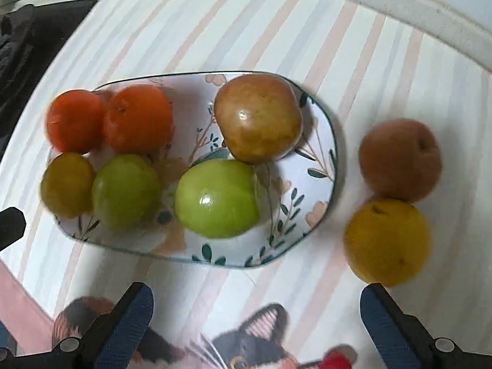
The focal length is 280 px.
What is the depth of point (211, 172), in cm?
17.4
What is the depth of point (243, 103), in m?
0.167
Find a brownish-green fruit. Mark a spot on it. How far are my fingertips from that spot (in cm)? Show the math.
Where the fingertips would meet: pixel (257, 286), depth: about 12.9 cm
Brownish-green fruit: pixel (258, 118), depth: about 16.8 cm
Forward = object depth - fingertip depth = 16.8 - 12.9 = 3.9 cm
Right of the fingertips: about 0.0 cm
Down from the fingertips: about -9.2 cm
Straight-line distance = sqrt(forward^2 + right^2 + down^2) = sqrt(3.9^2 + 0.0^2 + (-9.2)^2) = 10.0 cm
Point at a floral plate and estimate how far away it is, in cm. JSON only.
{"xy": [331, 154], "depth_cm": 19.6}
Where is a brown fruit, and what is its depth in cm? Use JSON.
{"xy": [400, 161], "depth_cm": 16.2}
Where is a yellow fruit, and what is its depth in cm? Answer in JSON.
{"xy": [388, 241], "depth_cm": 15.5}
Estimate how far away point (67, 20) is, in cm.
30.6
